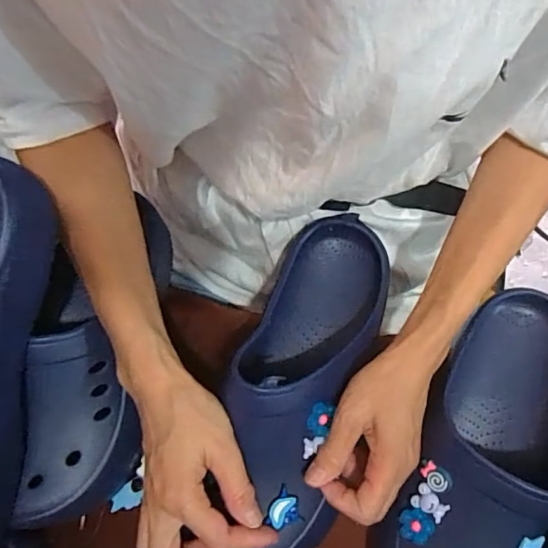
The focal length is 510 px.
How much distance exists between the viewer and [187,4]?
0.225m

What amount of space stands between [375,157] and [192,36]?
0.106 meters

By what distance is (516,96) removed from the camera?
0.304 meters

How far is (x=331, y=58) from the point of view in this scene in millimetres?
236

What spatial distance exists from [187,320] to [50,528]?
20.6 cm

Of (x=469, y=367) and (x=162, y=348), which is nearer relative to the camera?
(x=162, y=348)

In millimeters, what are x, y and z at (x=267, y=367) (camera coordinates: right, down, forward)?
(-4, 77, 406)

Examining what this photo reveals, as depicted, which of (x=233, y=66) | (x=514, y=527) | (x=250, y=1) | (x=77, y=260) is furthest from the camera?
(x=77, y=260)

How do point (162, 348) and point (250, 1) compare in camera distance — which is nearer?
point (250, 1)

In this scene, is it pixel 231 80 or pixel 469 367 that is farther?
pixel 469 367

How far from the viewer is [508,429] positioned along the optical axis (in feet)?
1.212

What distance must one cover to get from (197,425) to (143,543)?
0.090 metres

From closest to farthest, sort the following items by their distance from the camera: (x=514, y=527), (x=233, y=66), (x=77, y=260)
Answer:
1. (x=233, y=66)
2. (x=514, y=527)
3. (x=77, y=260)

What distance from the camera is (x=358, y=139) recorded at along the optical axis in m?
0.280

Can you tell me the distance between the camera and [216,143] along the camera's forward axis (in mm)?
395

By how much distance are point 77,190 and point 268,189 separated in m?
0.131

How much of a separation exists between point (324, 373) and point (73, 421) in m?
0.190

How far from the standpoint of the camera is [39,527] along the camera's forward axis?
1.369 ft

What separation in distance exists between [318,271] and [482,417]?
0.592ft

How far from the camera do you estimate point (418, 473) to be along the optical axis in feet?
1.090

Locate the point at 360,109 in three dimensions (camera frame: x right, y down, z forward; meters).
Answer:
(0.044, -0.078, 0.259)

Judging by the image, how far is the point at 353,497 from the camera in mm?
321

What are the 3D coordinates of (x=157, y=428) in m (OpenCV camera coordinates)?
(-0.075, 0.103, 0.331)
